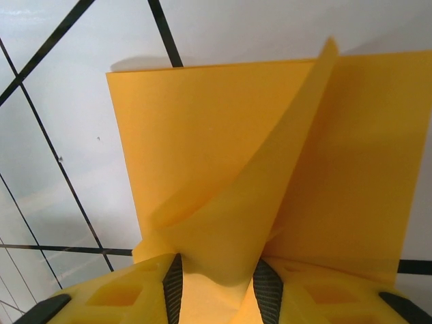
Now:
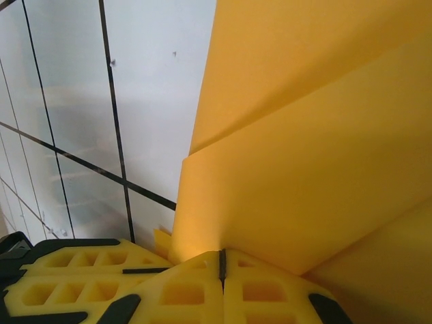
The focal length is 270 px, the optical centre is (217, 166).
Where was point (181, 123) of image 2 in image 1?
[123, 186]
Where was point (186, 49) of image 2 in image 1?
[105, 132]
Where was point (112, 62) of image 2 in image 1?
[60, 158]
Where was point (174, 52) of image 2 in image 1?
[98, 137]
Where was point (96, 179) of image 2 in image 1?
[82, 261]
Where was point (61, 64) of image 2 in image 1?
[24, 174]
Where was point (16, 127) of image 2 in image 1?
[1, 242]
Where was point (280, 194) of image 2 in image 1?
[200, 211]
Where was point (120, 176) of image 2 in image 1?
[98, 249]
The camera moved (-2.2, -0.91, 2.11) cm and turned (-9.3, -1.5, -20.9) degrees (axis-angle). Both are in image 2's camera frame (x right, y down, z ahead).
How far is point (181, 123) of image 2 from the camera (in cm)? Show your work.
In image 1: (123, 186)
Lens distortion: small
Without the rotation = (123, 186) rotated by (9.3, 1.5, 20.9) degrees = (137, 109)
Shift in x = 137 - 181 = -44 px
Pixels from centre = 137 - 217 = -80 px
Depth = (focal length × move right - pixels from centre × move ahead) / shift = (270 × (-2.2) - (-80) × 2.11) / (-44) = (-594 - (-168.8)) / (-44) = -425.2 / (-44) = 9.7 cm
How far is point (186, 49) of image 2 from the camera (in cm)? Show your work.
In image 1: (105, 132)
Lens distortion: small
Without the rotation = (105, 132) rotated by (9.3, 1.5, 20.9) degrees = (136, 49)
Shift in x = 136 - 186 = -50 px
Pixels from centre = 136 - 217 = -81 px
Depth = (focal length × move right - pixels from centre × move ahead) / shift = (270 × (-2.2) - (-81) × 2.11) / (-50) = (-594 - (-170.91)) / (-50) = -423.09 / (-50) = 8.5 cm
